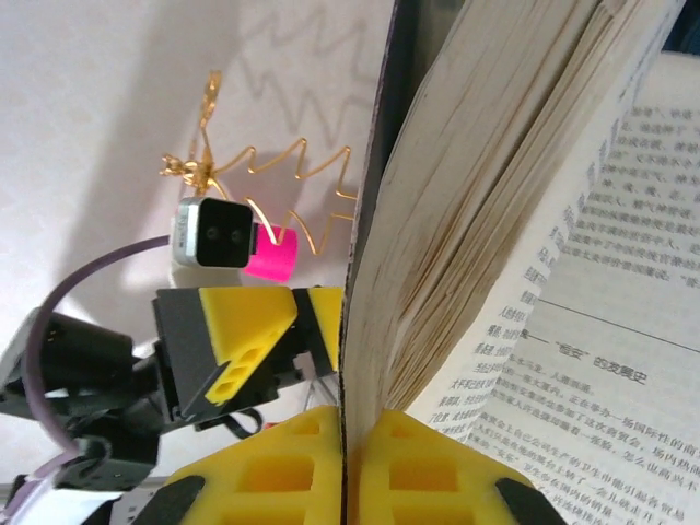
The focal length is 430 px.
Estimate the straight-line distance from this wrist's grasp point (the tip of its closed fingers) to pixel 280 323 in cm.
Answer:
10.2

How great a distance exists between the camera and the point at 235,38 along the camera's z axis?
0.643 m

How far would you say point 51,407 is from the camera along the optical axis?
253 mm

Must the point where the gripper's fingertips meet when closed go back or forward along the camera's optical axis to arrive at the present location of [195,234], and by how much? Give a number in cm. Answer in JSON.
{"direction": "forward", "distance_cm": 16.5}

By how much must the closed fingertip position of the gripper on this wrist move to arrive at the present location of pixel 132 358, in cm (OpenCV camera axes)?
(-14.3, 2.4, 18.7)

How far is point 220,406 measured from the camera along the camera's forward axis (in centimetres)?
20.5

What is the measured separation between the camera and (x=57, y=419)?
25.7 cm

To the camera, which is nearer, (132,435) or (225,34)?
(132,435)

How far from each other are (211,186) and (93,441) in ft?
1.129

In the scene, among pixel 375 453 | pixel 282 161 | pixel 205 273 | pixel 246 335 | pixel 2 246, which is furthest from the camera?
pixel 282 161

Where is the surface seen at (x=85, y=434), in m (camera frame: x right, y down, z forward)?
(-0.172, 0.110, 0.278)

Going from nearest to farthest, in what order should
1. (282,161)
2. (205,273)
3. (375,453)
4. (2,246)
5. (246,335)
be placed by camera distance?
1. (375,453)
2. (246,335)
3. (205,273)
4. (2,246)
5. (282,161)

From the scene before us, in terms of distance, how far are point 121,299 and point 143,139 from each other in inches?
9.24

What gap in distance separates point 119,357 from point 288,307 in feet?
0.491

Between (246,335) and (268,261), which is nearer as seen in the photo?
(246,335)

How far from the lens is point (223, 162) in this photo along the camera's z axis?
0.678 meters

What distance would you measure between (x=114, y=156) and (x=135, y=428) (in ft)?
1.495

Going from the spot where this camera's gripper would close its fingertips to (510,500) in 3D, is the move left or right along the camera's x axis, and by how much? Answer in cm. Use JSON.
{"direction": "right", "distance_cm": 2.1}

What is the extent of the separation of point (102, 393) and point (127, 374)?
17 mm

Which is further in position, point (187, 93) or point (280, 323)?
point (187, 93)

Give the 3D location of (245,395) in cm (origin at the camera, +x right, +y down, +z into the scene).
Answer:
(-5.8, 7.1, 23.7)

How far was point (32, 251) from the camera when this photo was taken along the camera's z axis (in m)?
0.590

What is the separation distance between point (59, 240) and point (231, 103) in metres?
0.318

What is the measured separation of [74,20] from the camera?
21.96 inches

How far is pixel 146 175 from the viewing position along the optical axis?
0.634 meters

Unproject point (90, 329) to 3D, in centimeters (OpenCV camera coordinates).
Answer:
(-16.5, 4.0, 27.1)

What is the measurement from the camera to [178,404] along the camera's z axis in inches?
8.26
